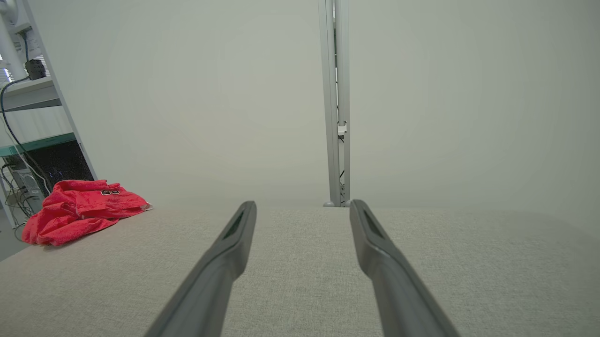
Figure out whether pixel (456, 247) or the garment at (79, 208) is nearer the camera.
Pixel (456, 247)
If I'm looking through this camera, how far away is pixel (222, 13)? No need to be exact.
63 cm
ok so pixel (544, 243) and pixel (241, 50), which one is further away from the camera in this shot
Pixel (241, 50)
